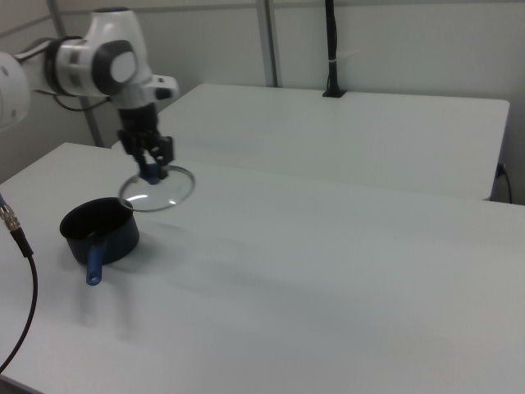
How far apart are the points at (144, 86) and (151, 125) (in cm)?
8.7
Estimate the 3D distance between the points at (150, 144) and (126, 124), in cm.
6.4
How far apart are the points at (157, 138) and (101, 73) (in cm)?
21.2
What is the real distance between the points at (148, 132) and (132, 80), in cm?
11.9
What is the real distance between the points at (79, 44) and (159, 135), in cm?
24.4
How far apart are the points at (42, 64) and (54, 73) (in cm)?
2.7
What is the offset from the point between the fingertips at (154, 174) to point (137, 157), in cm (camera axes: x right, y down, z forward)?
-3.3, -3.7, -1.9
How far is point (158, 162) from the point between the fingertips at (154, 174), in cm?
6.0
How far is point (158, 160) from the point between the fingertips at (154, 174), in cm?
6.5
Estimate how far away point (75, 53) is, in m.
0.83
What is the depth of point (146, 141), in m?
1.03
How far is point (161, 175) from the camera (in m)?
1.07
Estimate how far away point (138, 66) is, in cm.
93.4
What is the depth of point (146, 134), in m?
1.02
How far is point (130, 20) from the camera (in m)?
0.90
